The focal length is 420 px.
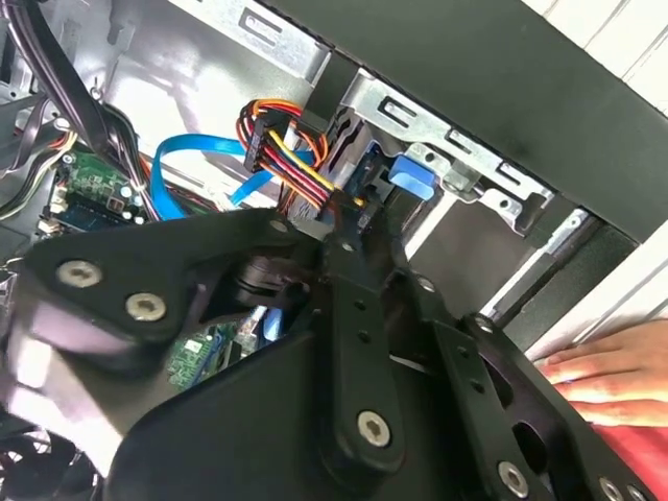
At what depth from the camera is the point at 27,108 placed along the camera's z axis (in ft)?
0.690

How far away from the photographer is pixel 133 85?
0.281m

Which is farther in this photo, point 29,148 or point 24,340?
point 29,148

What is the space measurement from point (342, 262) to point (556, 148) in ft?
0.271

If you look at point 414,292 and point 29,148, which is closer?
point 414,292

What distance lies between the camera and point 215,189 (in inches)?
12.60

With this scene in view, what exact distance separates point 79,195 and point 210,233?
10.36 inches

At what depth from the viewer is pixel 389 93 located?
127mm

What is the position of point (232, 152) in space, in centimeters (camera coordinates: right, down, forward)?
(-4.5, -4.3, 18.6)

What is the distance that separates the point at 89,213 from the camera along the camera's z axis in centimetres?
29.6

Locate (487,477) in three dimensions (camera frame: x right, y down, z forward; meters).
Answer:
(0.024, 0.035, 0.062)

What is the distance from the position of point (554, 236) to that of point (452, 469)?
0.115m

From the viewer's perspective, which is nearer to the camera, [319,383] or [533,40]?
[319,383]

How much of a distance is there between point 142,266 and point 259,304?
0.037m

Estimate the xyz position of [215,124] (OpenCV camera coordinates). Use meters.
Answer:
(-0.084, -0.089, 0.297)

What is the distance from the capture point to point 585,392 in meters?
0.374

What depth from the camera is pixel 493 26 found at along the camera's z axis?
115 millimetres

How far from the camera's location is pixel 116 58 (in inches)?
8.58

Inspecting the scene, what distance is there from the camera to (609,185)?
0.140 m

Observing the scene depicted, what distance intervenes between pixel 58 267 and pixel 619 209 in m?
0.166

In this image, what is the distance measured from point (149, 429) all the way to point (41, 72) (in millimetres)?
162

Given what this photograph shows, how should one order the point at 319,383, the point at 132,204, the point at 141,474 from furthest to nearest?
the point at 132,204 → the point at 319,383 → the point at 141,474

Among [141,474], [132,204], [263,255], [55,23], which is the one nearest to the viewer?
[141,474]
